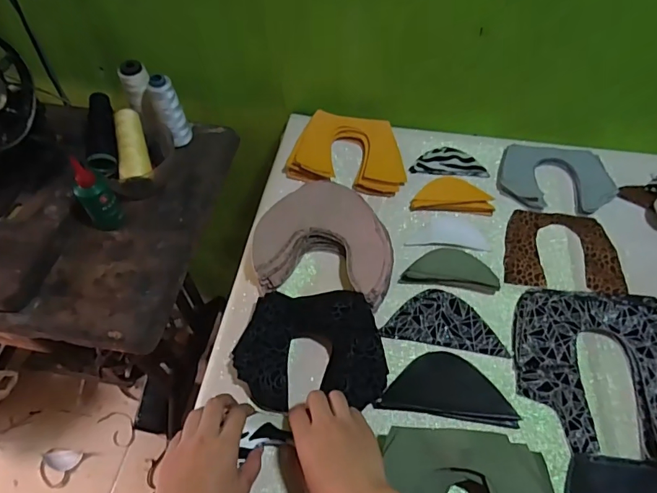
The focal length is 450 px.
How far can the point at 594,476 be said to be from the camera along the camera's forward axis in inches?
17.56

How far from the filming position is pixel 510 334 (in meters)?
0.53

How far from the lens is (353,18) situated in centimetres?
59.4

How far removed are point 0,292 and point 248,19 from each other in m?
0.47

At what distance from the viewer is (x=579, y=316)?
0.53 m

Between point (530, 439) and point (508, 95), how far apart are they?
46.4 cm

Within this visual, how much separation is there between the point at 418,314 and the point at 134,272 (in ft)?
1.21

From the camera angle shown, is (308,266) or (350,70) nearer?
(308,266)

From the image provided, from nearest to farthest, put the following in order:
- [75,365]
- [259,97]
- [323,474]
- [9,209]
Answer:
1. [323,474]
2. [9,209]
3. [259,97]
4. [75,365]

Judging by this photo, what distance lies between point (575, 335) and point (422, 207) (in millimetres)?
248

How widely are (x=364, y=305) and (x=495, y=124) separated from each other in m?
0.38

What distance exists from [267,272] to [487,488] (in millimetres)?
318

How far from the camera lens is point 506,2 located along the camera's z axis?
21.67 inches

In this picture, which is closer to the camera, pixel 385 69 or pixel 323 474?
pixel 323 474

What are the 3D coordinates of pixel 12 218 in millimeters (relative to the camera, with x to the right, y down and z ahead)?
(-431, -38, 612)

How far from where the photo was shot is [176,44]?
658 millimetres

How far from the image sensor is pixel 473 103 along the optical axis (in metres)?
0.66

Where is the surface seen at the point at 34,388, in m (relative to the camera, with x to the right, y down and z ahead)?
(-0.767, 0.371, 1.170)

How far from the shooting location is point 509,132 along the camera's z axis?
71.6cm

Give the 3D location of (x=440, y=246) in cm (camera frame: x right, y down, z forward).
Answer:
(14.9, 0.0, 59.8)

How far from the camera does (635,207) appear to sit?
0.62 metres

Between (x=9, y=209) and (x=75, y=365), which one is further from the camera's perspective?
(x=75, y=365)

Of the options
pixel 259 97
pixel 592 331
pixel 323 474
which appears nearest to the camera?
pixel 323 474
